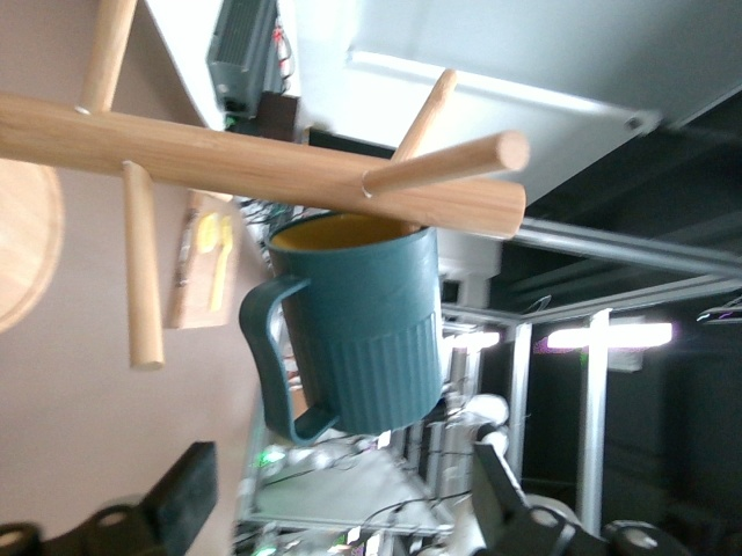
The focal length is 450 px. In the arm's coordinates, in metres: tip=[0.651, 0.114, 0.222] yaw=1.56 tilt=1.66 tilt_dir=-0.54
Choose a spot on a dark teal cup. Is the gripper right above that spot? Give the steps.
Dark teal cup: at (359, 323)
Going straight down, the gripper lands: left of the picture
Gap right in the picture ≈ 0.030 m
Gap up in the picture ≈ -0.037 m
Picture right, in the arm's axes = (cos(yaw), sin(yaw)) = (cos(1.56), sin(1.56)) = (0.011, 1.000)
Picture up, in the arm's axes = (-sin(yaw), cos(yaw)) = (-1.000, 0.011)
Move = gap right × picture right + gap up × picture up = 0.030 × (0.011, 1.000) + (-0.037) × (-1.000, 0.011) = (0.037, 0.030) m
Target = tip + move = (0.651, 0.114) + (0.037, 0.030) = (0.688, 0.144) m
Length of the move = √(0.037² + 0.030²) = 0.048 m
Lined up (within 0.02 m)? 0.048 ≥ 0.02, so no
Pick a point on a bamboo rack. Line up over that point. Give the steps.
Bamboo rack: at (233, 158)
Going straight down, the gripper lands: left of the picture
Gap right in the picture ≈ 0.078 m
Gap up in the picture ≈ -0.069 m
Picture right, in the arm's axes = (cos(yaw), sin(yaw)) = (cos(1.56), sin(1.56)) = (0.011, 1.000)
Picture up, in the arm's axes = (-sin(yaw), cos(yaw)) = (-1.000, 0.011)
Move = gap right × picture right + gap up × picture up = 0.078 × (0.011, 1.000) + (-0.069) × (-1.000, 0.011) = (0.070, 0.077) m
Target = tip + move = (0.651, 0.114) + (0.070, 0.077) = (0.721, 0.191) m
Length of the move = √(0.070² + 0.077²) = 0.104 m
Already lined up (within 0.02 m)? 0.104 ≥ 0.02, so no
